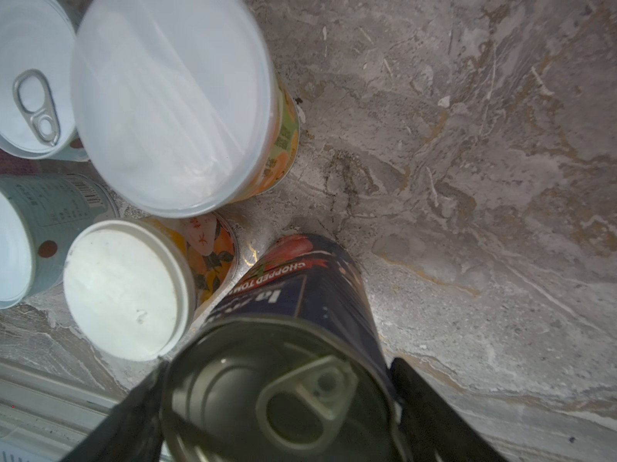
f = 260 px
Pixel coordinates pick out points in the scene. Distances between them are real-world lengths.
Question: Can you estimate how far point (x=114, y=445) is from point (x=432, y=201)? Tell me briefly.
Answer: approx 172 millimeters

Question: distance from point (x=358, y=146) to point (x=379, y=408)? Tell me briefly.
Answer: Somewhere around 128 millimeters.

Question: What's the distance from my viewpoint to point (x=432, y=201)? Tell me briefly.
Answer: Looks like 164 millimeters.

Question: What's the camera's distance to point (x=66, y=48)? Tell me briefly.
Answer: Close to 104 millimeters.

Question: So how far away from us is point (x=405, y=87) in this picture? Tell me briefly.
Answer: I'd estimate 153 millimeters.

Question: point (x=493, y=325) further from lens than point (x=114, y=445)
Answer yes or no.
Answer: yes

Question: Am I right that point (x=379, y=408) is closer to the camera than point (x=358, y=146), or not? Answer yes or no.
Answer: yes

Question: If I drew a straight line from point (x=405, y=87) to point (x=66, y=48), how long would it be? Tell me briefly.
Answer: Looks like 171 millimeters.

